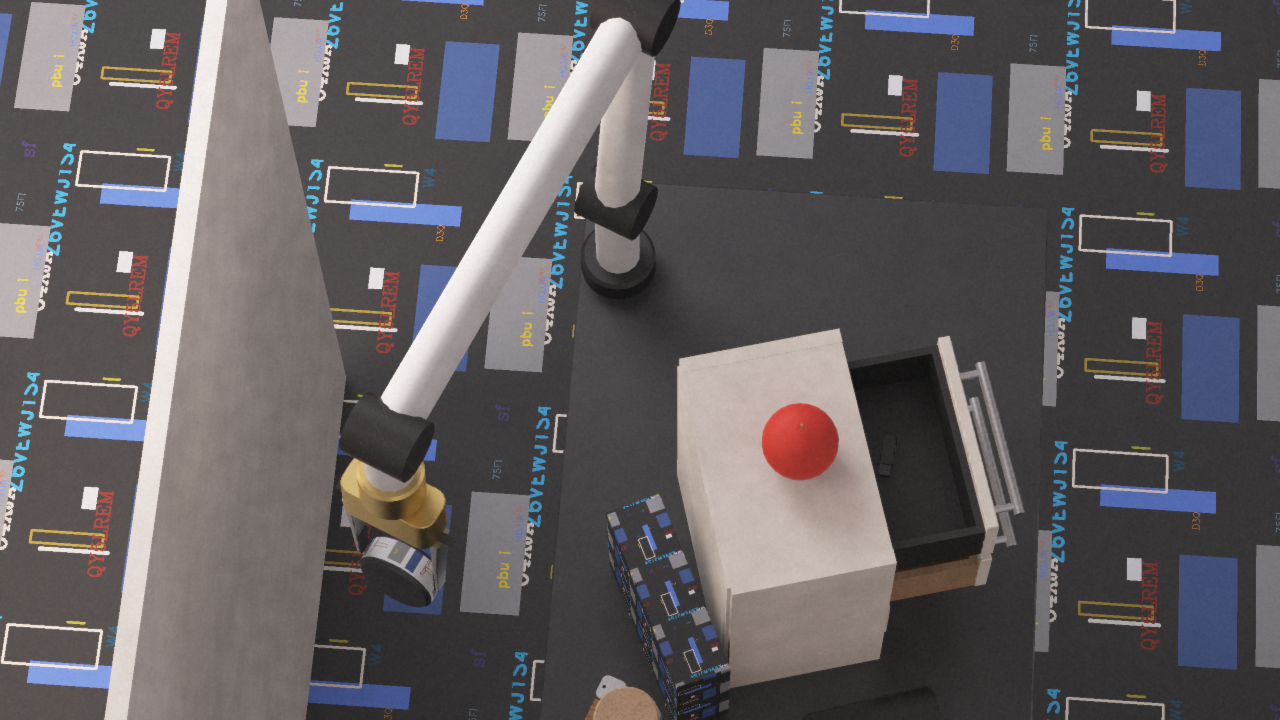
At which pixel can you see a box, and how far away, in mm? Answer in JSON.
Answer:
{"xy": [668, 611], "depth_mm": 3480}

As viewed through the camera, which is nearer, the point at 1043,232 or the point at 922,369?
the point at 922,369

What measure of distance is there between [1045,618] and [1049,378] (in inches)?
13.09

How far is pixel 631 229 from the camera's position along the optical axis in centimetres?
361.9

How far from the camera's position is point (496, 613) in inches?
171.30

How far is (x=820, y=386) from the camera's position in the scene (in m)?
3.418

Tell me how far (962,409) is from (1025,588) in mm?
314

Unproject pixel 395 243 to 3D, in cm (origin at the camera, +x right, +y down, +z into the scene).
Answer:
(-32.7, -15.6, 455.6)

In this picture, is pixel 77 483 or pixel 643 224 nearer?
pixel 643 224

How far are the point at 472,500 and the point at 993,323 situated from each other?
35.78 inches

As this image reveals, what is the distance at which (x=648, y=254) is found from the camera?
3.773 metres

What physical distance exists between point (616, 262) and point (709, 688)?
0.517 metres

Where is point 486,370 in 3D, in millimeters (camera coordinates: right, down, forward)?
(-202, 14, 4483)

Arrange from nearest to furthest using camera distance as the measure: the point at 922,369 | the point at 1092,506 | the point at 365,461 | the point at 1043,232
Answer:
the point at 365,461 < the point at 922,369 < the point at 1043,232 < the point at 1092,506

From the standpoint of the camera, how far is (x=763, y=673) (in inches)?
141.30

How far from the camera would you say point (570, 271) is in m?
4.537

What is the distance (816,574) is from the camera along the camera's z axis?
334.0cm

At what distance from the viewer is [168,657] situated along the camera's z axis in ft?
10.667
